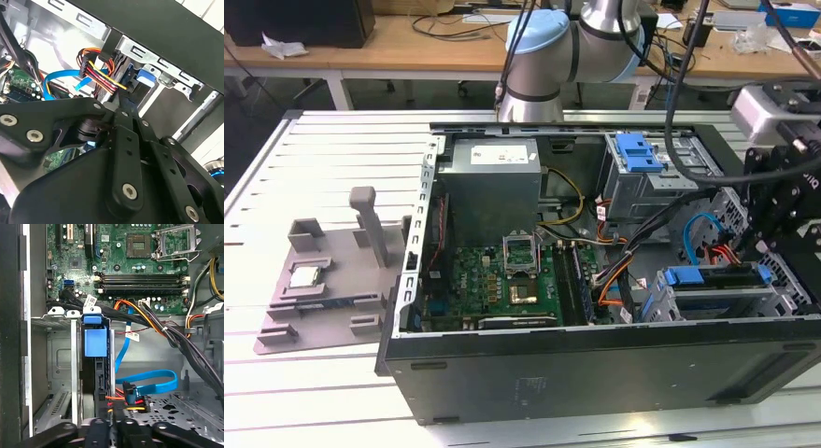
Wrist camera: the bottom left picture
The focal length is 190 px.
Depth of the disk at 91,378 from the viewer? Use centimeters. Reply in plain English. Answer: The distance between the lens and the disk at 91,378 is 17.9 centimeters.
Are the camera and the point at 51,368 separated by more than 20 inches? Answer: nope
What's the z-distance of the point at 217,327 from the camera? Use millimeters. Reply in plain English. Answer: The point at 217,327 sits 255 millimeters from the camera.
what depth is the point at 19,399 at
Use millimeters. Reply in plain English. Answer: The point at 19,399 appears at a camera distance of 152 millimeters.
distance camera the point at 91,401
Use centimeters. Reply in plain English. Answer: The estimated depth of the point at 91,401 from the camera is 17.9 centimeters.
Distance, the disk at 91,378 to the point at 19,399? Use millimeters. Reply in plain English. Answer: The real-world distance between the disk at 91,378 and the point at 19,399 is approximately 67 millimeters.
